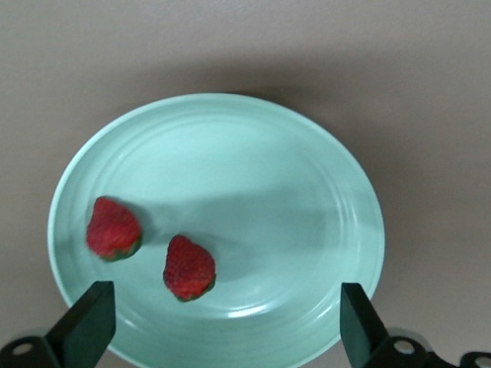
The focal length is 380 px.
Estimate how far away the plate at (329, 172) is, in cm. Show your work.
True size ≈ 19.6 cm
Opposite edges: (47, 236), (384, 236)
Size in the image = 384 - 47 = 337 px
Depth = focal length × true size / size in the image = 380 × 19.6 / 337 = 22.1 cm
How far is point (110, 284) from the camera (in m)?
0.147
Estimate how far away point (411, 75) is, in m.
0.223
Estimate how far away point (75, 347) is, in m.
0.118
